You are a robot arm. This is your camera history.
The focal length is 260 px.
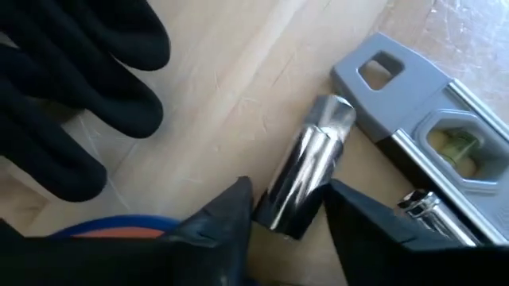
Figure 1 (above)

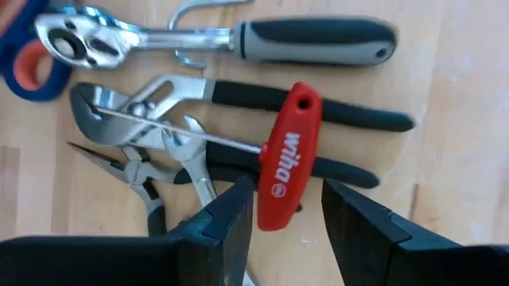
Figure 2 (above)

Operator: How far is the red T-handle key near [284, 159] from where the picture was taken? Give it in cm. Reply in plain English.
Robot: I'd say 12.7 centimeters.
